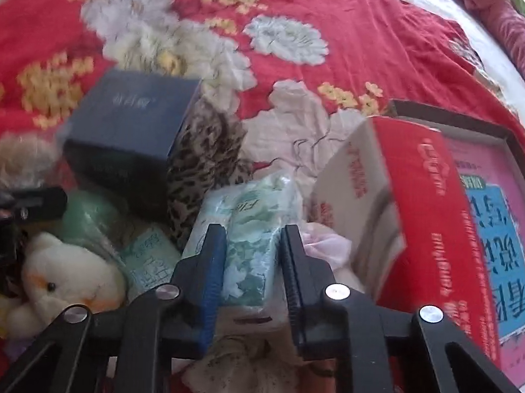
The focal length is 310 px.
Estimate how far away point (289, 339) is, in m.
0.119
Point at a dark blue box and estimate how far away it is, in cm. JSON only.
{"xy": [128, 122], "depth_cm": 16.5}
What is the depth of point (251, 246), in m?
0.116
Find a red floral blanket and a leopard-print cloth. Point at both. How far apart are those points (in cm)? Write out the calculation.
Red floral blanket: at (293, 48), depth ≈ 34.4 cm
Leopard-print cloth: at (205, 160), depth ≈ 16.0 cm
Gap across the image ≈ 14.6 cm
Depth gap = 34.4 − 16.0 = 18.4 cm
Distance = √(gap across the image² + depth gap²) = √(14.6² + 18.4²) = 23.5 cm
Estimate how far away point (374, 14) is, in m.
0.464
